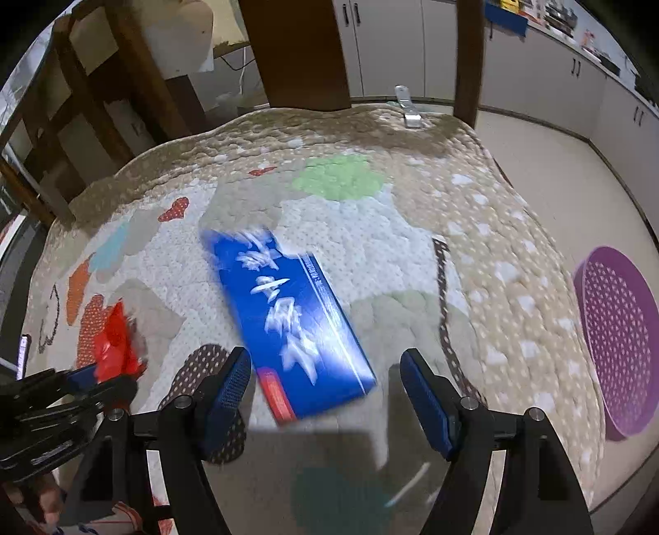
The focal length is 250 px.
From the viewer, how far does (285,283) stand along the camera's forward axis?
0.157 metres

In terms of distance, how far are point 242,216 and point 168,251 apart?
0.082 metres

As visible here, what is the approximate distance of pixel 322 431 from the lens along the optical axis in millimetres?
116

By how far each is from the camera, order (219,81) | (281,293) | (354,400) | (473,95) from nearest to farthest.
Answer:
(354,400) → (281,293) → (473,95) → (219,81)

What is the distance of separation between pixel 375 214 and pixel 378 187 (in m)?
0.035

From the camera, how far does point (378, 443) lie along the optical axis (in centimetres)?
10.8

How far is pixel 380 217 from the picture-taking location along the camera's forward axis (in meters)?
0.182

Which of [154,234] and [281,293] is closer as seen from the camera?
[281,293]

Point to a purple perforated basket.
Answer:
(618,337)

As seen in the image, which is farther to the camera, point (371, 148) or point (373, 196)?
point (371, 148)

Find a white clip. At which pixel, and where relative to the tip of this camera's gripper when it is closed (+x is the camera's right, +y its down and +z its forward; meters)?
[407, 107], offset (0.109, -0.272, 0.135)

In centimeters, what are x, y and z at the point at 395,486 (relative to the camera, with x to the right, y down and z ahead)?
(3.5, 10.1, 9.3)

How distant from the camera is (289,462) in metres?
0.108

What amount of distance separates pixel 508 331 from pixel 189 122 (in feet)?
1.320

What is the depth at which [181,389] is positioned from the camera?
14.0 cm

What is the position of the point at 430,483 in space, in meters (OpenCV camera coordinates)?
(0.053, 0.101, 0.090)

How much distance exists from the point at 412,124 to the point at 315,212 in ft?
0.617

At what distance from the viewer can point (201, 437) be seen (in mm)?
60

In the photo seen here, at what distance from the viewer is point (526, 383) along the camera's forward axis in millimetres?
103
